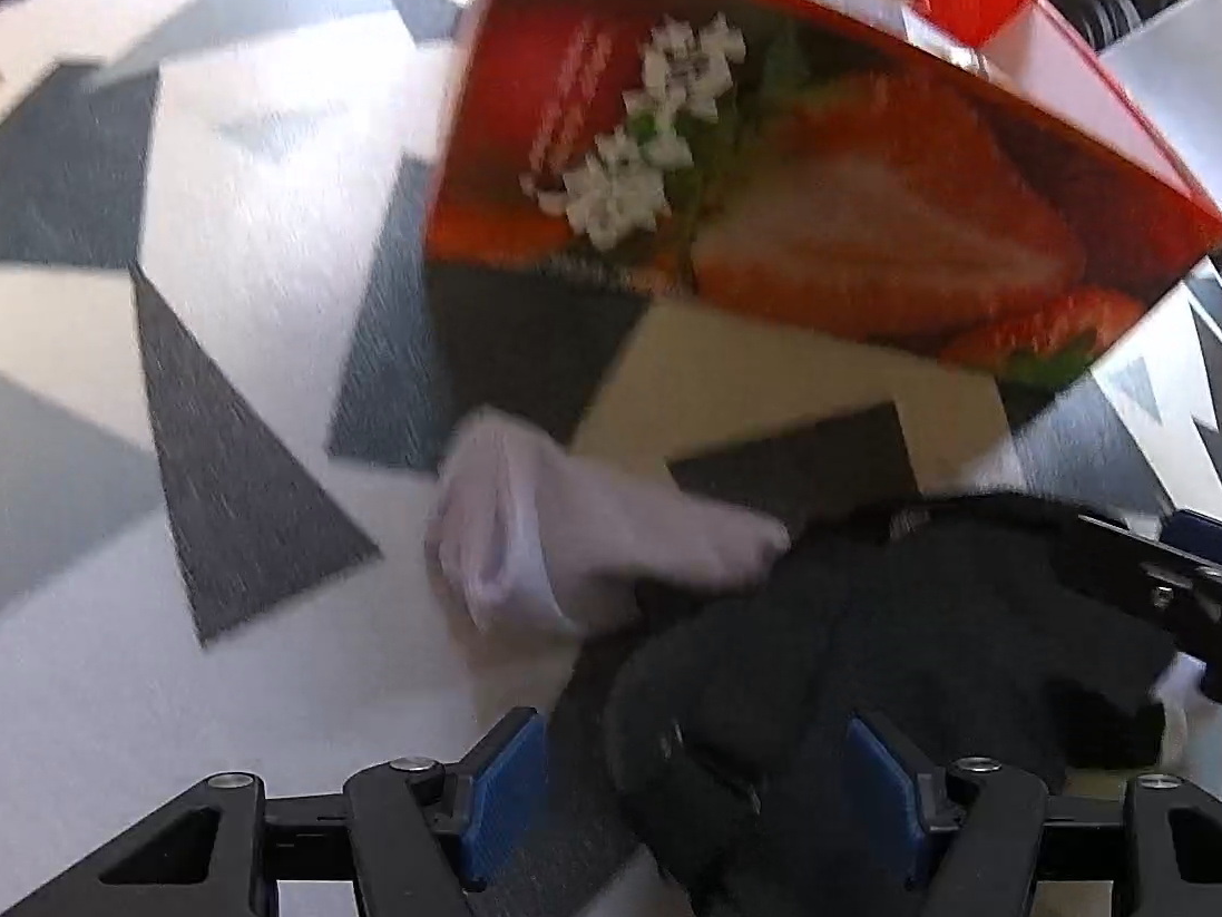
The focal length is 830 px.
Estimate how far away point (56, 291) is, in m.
0.200
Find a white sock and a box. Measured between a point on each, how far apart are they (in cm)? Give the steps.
White sock: pixel (576, 537), depth ≈ 21.1 cm
Box: pixel (799, 169), depth ≈ 25.0 cm
Difference across the image ≈ 13.5 cm
Depth difference = 25.0 − 21.1 = 3.9 cm
Total distance = √(difference across the image² + depth difference²) = √(13.5² + 3.9²) = 14.1 cm
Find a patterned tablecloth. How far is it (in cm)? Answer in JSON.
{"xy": [41, 470], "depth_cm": 17.6}
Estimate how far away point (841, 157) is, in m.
0.247
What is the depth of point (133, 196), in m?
0.228
